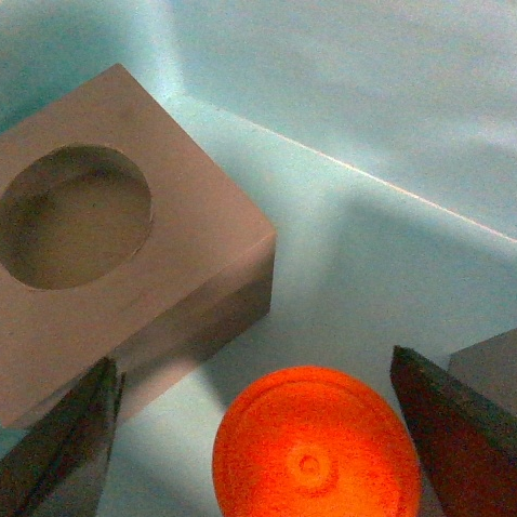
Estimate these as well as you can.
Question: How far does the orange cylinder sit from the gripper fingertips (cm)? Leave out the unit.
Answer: 2.4

